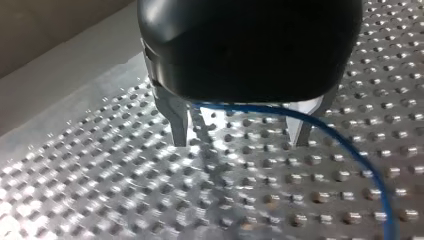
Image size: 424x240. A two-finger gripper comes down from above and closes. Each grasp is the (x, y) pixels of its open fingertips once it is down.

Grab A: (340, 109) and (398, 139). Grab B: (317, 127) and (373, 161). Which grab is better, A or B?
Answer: B

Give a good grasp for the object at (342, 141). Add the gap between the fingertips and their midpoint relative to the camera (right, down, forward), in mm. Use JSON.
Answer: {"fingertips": [[307, 128], [382, 159]], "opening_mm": 50, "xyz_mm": [83, 9, 200]}

